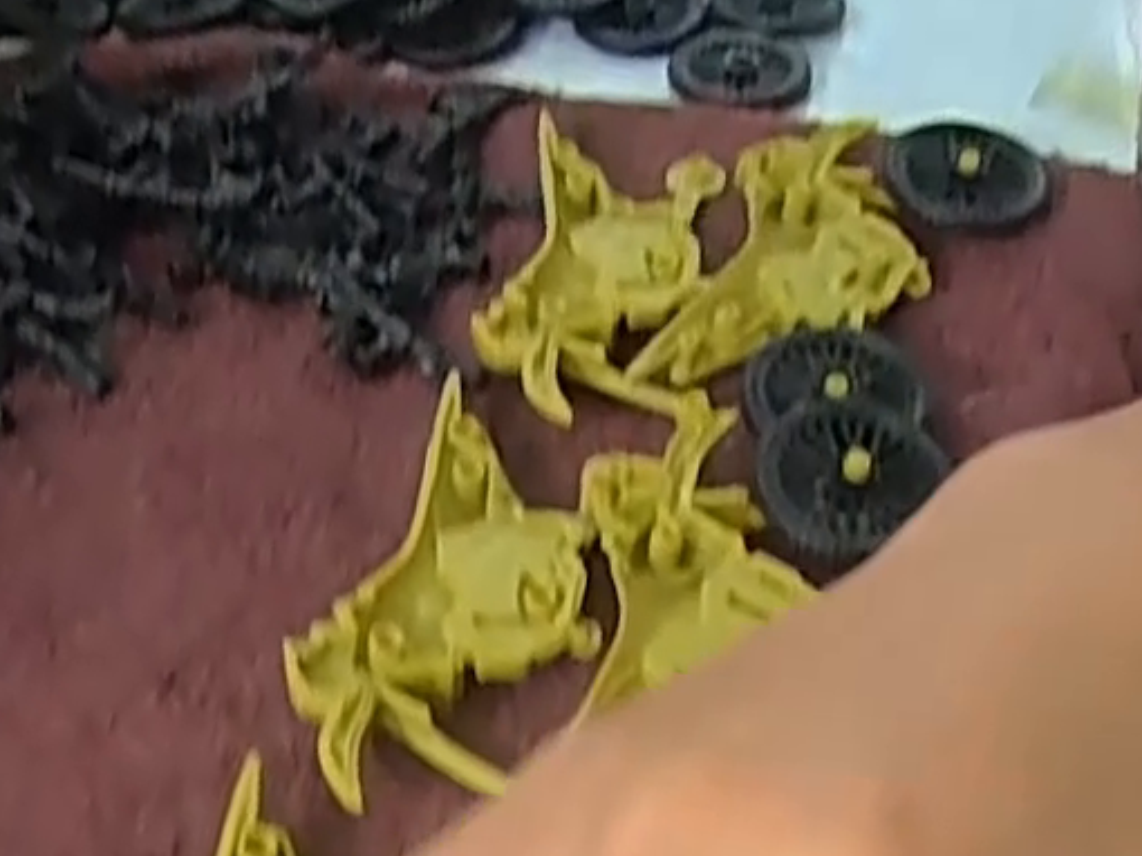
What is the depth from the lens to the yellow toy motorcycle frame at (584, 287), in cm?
33.3
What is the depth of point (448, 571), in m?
0.267
